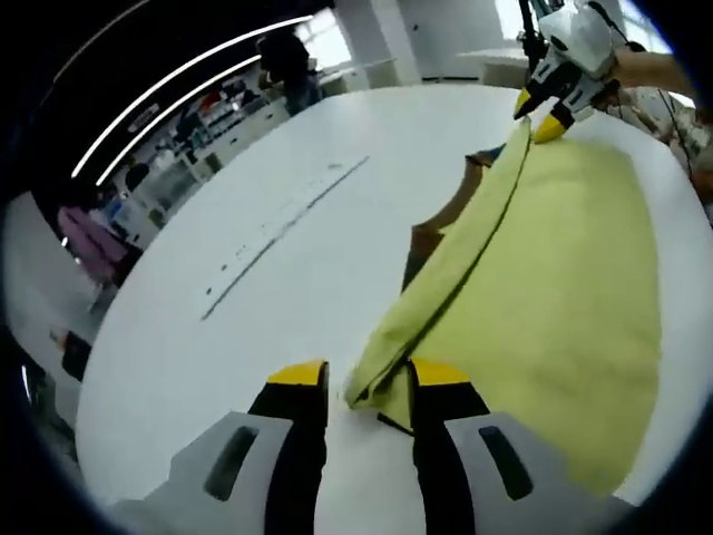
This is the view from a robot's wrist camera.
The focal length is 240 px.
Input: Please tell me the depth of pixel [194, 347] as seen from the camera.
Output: 19.1 centimetres
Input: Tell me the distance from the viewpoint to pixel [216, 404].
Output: 14.4 centimetres
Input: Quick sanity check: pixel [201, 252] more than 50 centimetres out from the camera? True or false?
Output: False
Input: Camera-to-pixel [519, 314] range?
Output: 11.4 centimetres
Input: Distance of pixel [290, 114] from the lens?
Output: 186.7 centimetres
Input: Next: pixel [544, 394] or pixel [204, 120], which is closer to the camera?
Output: Pixel [544, 394]
